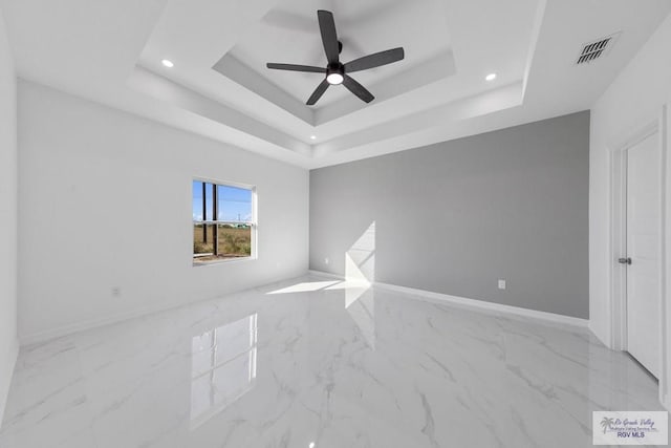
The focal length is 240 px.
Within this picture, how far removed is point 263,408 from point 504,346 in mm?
2264

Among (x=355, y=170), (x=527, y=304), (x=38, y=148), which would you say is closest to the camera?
(x=38, y=148)

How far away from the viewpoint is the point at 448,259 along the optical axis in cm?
376

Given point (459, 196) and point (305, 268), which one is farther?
point (305, 268)

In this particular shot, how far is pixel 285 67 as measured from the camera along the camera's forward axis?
2322 millimetres

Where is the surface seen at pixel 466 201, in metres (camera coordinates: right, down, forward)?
(1.99, -0.34, 3.62)

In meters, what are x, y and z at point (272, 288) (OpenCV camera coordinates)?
(-1.18, 1.19, 4.42)

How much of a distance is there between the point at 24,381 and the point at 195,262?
205 cm

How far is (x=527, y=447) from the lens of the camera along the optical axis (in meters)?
1.26

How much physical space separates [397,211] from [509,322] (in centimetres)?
223

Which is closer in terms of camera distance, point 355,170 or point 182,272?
point 182,272

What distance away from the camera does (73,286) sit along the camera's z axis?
2.54 m

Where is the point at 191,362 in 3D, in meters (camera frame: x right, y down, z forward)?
(-1.23, 1.18, 2.03)

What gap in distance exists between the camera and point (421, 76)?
2.76 m

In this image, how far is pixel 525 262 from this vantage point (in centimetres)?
315

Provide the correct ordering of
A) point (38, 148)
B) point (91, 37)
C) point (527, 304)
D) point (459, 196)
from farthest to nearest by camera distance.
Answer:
point (459, 196) > point (527, 304) > point (38, 148) > point (91, 37)

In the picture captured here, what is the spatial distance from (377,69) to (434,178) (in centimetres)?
191

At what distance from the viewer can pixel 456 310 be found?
334 centimetres

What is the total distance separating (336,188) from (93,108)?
3.72 m

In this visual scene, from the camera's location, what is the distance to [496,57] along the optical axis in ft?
7.46

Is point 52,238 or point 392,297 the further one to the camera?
point 392,297

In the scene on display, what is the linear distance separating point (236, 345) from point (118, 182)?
2.39 metres

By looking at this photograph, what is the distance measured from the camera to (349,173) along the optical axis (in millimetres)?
4934
